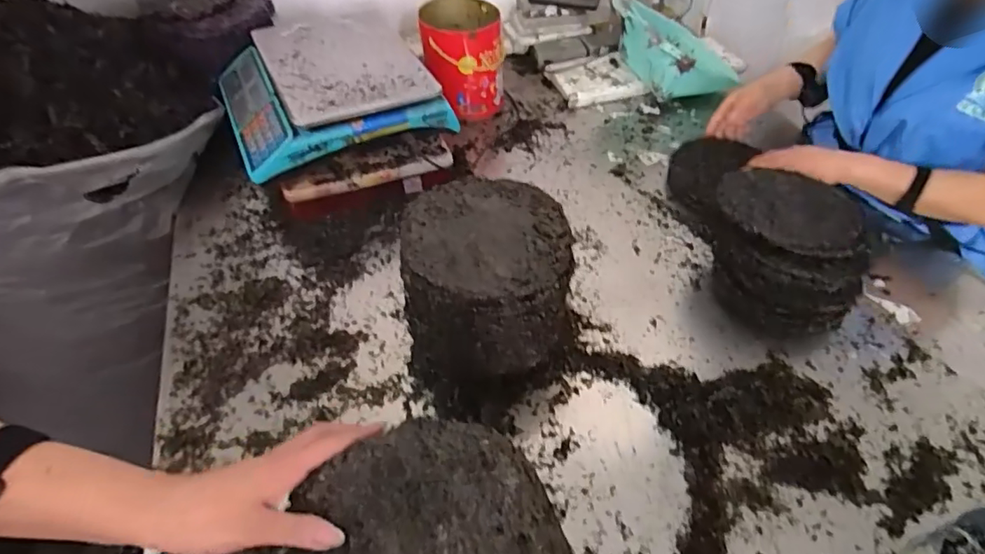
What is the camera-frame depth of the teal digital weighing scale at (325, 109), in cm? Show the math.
Edge pixels: (232, 132), (434, 79)
Actual size across the view ≈ 36.1 cm
Apparent size = √((434 − 232)² + (132 − 79)²) = 209 px
Focal length ≈ 530 px
Depth = focal length × actual size / apparent size = 530 × 36.1 / 209 = 91.5 cm
